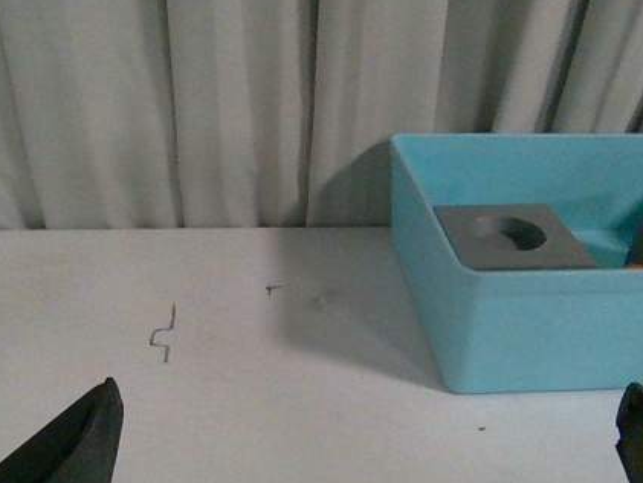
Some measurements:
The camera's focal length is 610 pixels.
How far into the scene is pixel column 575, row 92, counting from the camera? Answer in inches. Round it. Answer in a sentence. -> Seen from the camera, pixel column 575, row 92 lies at a depth of 22 in.
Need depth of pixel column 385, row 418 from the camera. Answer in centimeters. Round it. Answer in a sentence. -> The camera sees pixel column 385, row 418 at a depth of 40 cm.
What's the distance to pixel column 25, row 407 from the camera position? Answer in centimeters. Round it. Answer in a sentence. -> Pixel column 25, row 407 lies at roughly 40 cm from the camera.
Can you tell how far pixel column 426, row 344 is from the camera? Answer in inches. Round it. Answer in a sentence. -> The camera is separated from pixel column 426, row 344 by 18 in.
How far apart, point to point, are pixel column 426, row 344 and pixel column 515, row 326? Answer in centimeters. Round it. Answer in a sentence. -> A straight line from pixel column 426, row 344 to pixel column 515, row 326 would be 10 cm long.
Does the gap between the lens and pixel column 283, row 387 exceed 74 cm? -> No
